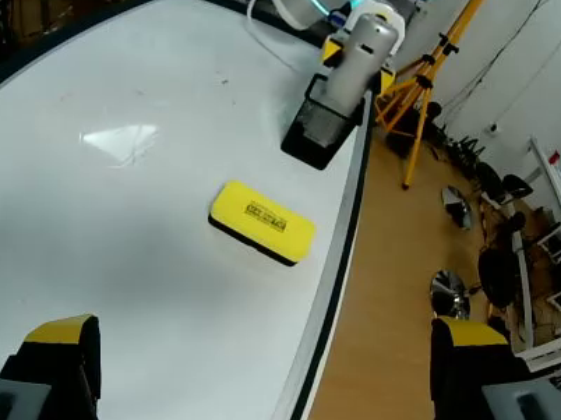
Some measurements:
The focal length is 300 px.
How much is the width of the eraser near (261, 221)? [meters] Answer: 0.054 m
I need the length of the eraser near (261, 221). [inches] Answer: 4.5 in
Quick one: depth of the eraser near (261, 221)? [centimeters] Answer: 30.8 cm
